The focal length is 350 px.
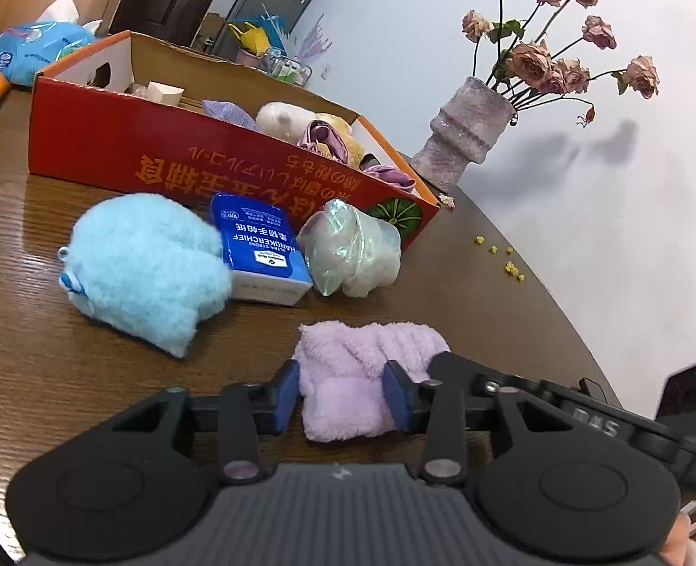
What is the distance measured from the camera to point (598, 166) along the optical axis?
1.840 feet

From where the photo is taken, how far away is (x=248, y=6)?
6.577ft

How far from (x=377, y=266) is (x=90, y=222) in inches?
6.37

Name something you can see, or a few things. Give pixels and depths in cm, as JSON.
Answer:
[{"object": "blue handkerchief tissue pack", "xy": [262, 248], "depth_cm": 18.8}, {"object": "fluffy light-blue plush", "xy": [146, 271], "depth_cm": 12.5}, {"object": "dark wood worktop", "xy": [484, 299], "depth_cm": 39.0}, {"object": "red cardboard box", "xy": [234, 160], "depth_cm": 20.1}, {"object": "folded lilac fleece cloth", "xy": [368, 373], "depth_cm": 15.1}]

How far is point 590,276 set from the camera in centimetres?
57.2

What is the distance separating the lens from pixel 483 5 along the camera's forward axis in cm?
82.2

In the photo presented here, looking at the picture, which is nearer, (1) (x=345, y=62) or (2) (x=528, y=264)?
(2) (x=528, y=264)

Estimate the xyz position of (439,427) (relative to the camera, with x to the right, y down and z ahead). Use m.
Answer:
(0.021, 0.034, 0.073)

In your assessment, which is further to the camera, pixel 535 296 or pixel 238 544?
pixel 535 296

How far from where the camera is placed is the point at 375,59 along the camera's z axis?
1289mm

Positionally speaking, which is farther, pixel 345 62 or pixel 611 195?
pixel 345 62

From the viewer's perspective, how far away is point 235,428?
7.3 centimetres

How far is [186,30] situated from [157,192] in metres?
4.58

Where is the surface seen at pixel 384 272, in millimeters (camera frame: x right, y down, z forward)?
(23, -6, 218)

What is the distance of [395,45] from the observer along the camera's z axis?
1192 millimetres

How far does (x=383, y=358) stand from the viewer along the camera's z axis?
0.16 metres

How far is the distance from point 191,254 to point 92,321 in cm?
5.8

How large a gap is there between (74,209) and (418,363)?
216 millimetres
